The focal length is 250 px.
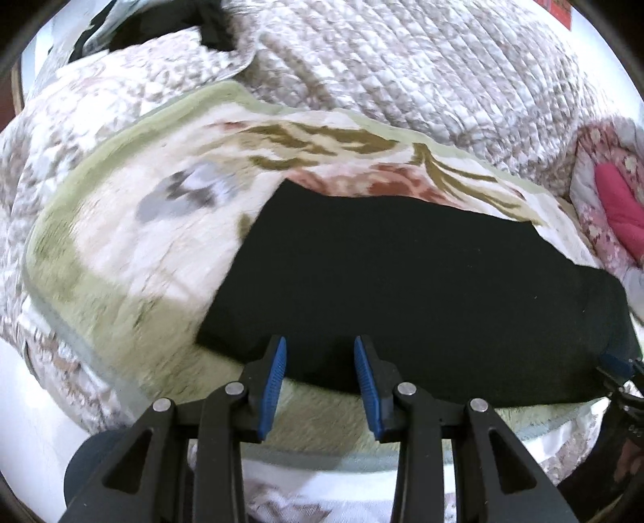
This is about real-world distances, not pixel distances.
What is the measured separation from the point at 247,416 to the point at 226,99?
1.348 ft

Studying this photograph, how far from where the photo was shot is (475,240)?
202 mm

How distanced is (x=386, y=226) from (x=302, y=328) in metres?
0.114

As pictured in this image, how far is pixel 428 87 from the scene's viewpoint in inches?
13.30

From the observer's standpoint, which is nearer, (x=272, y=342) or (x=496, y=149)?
(x=272, y=342)

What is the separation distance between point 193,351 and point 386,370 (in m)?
0.095

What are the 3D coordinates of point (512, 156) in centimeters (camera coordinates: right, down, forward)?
(44.0, -27.0, 38.0)

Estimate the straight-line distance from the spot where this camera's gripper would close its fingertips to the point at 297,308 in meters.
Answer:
0.021

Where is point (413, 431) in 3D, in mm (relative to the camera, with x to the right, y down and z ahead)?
(27, 44, 56)

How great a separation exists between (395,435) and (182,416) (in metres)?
0.070

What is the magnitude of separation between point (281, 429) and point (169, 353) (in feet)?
0.225

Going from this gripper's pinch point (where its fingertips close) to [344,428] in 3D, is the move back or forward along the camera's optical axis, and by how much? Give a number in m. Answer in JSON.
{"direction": "back", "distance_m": 0.024}

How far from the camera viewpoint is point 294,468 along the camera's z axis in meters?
0.094

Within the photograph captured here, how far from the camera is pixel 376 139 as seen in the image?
0.332 meters

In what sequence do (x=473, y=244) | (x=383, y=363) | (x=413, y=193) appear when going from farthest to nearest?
(x=413, y=193)
(x=473, y=244)
(x=383, y=363)

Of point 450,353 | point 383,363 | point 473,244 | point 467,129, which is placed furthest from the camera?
point 467,129

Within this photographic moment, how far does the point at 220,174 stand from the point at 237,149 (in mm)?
45

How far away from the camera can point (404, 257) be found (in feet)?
0.577

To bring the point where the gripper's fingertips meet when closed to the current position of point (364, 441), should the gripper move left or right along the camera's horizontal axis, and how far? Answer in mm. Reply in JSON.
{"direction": "right", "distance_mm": 23}

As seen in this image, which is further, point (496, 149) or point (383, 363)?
point (496, 149)

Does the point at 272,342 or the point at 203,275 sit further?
the point at 203,275

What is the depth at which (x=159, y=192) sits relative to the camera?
17.4 cm

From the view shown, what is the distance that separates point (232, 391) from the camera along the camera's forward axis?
7.4 cm

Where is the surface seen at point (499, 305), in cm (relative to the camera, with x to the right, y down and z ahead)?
(14.5, 2.4, 15.8)

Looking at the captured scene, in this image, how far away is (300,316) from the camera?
0.136 metres

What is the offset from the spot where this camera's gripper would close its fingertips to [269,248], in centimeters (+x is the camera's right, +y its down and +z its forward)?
(-3.3, -5.3, 3.2)

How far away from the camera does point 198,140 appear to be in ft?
0.764
